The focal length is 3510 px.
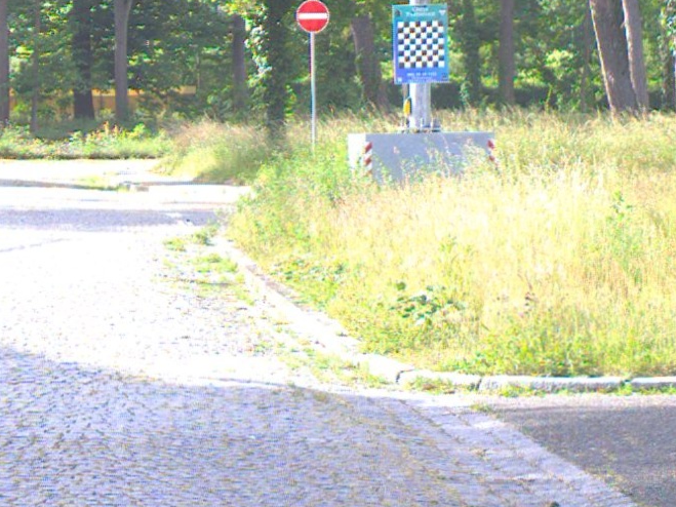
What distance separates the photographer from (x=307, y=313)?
2680cm

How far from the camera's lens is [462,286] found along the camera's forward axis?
21760 mm

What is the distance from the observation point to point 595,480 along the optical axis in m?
14.8

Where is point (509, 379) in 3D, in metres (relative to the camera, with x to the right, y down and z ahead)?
(0.94, 0.69, 19.60)

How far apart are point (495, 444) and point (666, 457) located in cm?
125

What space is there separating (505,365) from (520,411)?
1.92 metres

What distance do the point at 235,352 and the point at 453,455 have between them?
20.4ft

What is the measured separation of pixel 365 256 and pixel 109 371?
863 cm

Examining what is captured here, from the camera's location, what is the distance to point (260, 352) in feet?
72.5

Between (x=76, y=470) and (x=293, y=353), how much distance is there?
7868 millimetres

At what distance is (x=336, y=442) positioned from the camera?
15.7 m

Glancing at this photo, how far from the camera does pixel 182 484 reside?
13904 mm

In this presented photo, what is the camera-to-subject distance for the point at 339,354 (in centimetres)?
2228

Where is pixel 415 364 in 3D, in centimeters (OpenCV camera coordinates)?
(45, 64, 2052)

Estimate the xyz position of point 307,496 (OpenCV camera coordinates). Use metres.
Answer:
(-0.12, 0.93, 13.66)

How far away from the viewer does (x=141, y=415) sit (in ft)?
55.2

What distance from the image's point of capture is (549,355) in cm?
1956

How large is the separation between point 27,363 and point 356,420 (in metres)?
3.38
